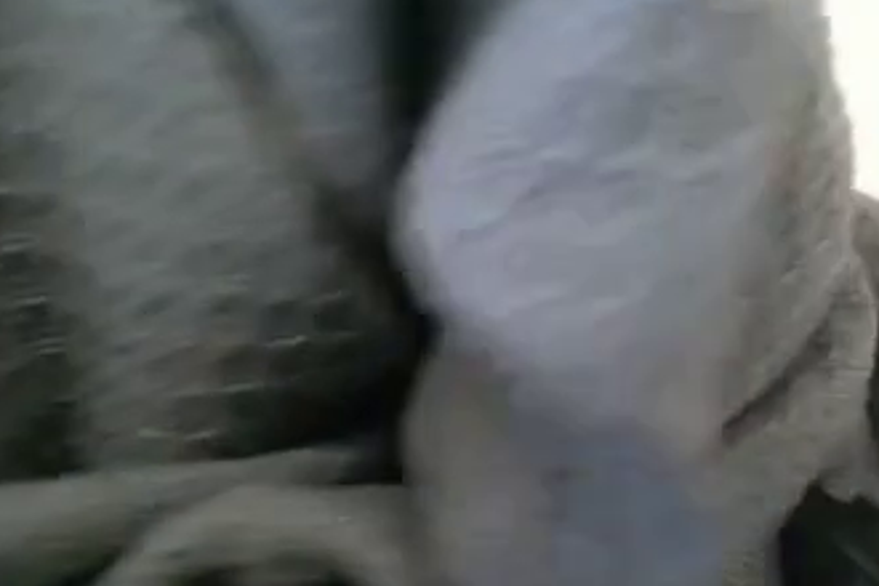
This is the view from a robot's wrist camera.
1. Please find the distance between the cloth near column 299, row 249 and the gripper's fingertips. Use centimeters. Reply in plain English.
It's 5.3 centimetres.
